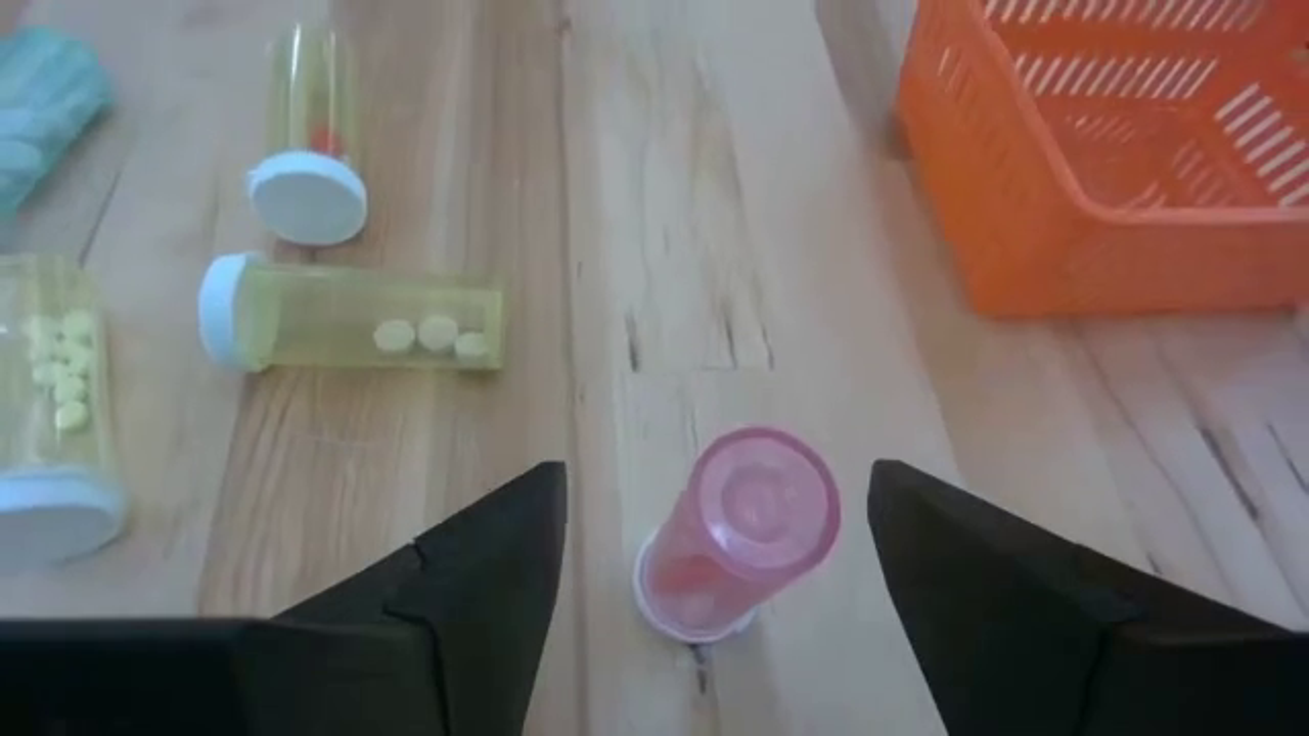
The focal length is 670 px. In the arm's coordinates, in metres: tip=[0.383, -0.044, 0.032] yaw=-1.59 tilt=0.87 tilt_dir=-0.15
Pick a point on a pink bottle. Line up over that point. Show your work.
Pink bottle: pixel (747, 534)
Going straight down, the gripper lands at: (720, 483)
Offset right in the image ≈ 0.000 m
Offset up in the image ≈ -0.013 m
Image right, in the arm's axes = (cos(yaw), sin(yaw)) = (cos(-1.59), sin(-1.59)) = (-0.019, -1.000)
Image up, in the arm's axes = (-sin(yaw), cos(yaw)) = (1.000, -0.019)
Move = offset right × image right + offset up × image up = 0.000 × (-0.019, -1.000) + (-0.013) × (1.000, -0.019) = (-0.013, 0.000) m
New position = tip + move = (0.383, -0.044) + (-0.013, 0.000) = (0.370, -0.044) m
Length of the move = √((-0.013)² + 0.000²) = 0.013 m
Already lined up (within 0.02 m)? 0.013 < 0.02, so yes
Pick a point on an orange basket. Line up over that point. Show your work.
Orange basket: pixel (1107, 113)
Going straight down, the gripper lands at: (720, 483)
Offset right in the image ≈ 0.163 m
Offset up in the image ≈ 0.163 m
Image right, in the arm's axes = (cos(yaw), sin(yaw)) = (cos(-1.59), sin(-1.59)) = (-0.019, -1.000)
Image up, in the arm's axes = (-sin(yaw), cos(yaw)) = (1.000, -0.019)
Move = offset right × image right + offset up × image up = 0.163 × (-0.019, -1.000) + 0.163 × (1.000, -0.019) = (0.160, -0.166) m
New position = tip + move = (0.383, -0.044) + (0.160, -0.166) = (0.543, -0.210) m
Length of the move = √(0.160² + (-0.166)²) = 0.231 m
Already lined up (within 0.02 m)? 0.231 ≥ 0.02, so no
